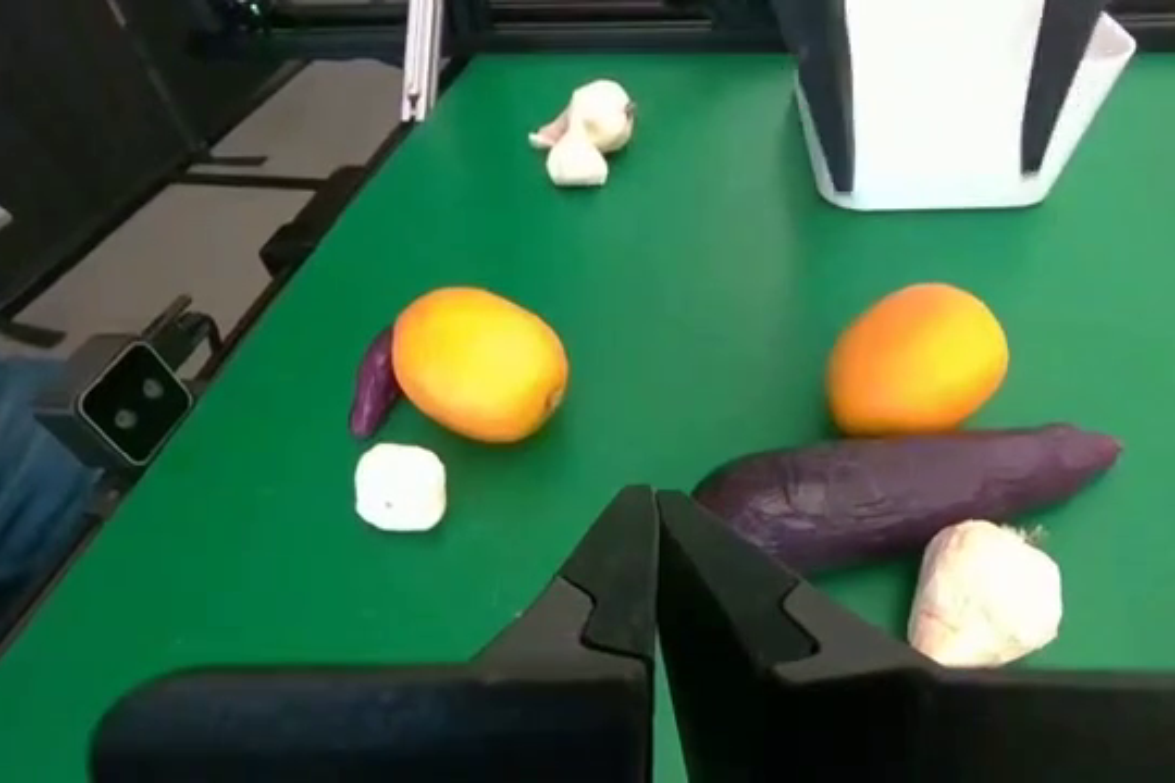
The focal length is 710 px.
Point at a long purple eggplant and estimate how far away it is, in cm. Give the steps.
Location: (843, 501)
Edges: (901, 439), (919, 550)
Apparent size = √((919 − 901)² + (550 − 439)²) = 112 px
Real size ≈ 3.7 cm
Depth = focal length × real size ÷ apparent size = 710 × 3.7 ÷ 112 = 23.5 cm
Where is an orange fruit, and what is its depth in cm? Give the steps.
Location: (481, 366)
Edges: (397, 323), (558, 404)
Apparent size = √((558 − 397)² + (404 − 323)²) = 180 px
Real size ≈ 7.3 cm
Depth = focal length × real size ÷ apparent size = 710 × 7.3 ÷ 180 = 28.8 cm
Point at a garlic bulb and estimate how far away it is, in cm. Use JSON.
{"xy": [988, 601], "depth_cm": 20.1}
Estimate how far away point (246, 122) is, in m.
2.519
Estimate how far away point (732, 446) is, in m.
0.286
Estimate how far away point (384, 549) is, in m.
0.268
